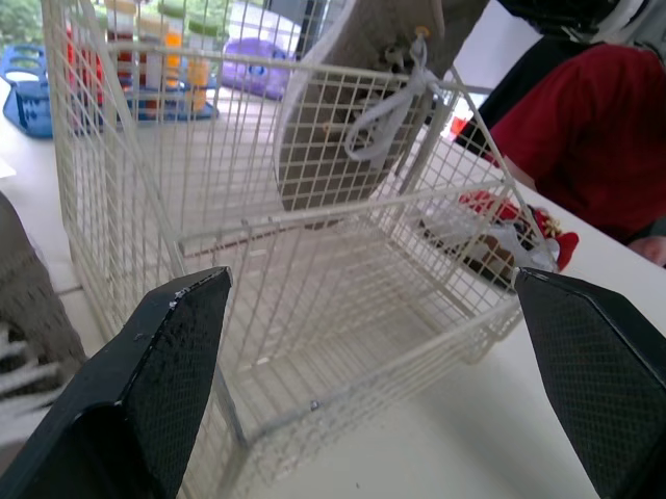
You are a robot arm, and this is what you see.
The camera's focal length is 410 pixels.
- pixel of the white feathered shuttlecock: can't see any white feathered shuttlecock
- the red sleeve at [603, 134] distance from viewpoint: 0.843 m
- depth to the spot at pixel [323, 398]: 0.135 m
